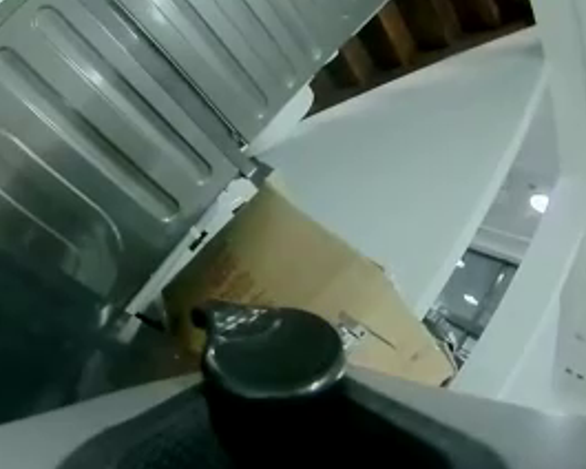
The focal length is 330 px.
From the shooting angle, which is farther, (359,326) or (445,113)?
(445,113)

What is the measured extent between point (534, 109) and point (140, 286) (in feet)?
5.70

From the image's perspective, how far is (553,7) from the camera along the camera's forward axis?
3.640ft

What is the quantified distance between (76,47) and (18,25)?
0.324ft

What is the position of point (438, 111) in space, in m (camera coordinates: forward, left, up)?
(1.595, -0.763, 0.627)

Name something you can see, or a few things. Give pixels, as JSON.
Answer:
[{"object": "dispenser", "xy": [277, 419]}]

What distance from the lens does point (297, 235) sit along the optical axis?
0.72 metres

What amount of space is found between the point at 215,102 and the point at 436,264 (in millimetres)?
954

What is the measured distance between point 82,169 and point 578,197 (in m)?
2.46

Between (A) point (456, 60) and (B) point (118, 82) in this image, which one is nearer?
(B) point (118, 82)

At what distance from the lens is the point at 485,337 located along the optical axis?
1.66 m

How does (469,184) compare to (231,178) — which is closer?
(231,178)

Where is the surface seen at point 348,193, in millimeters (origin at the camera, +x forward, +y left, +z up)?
(1629, -274, 201)

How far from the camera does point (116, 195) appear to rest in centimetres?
52.3

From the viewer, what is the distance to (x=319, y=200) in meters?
1.73

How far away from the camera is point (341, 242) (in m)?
0.65

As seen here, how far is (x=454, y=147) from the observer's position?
4.632 ft

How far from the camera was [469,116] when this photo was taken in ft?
4.78
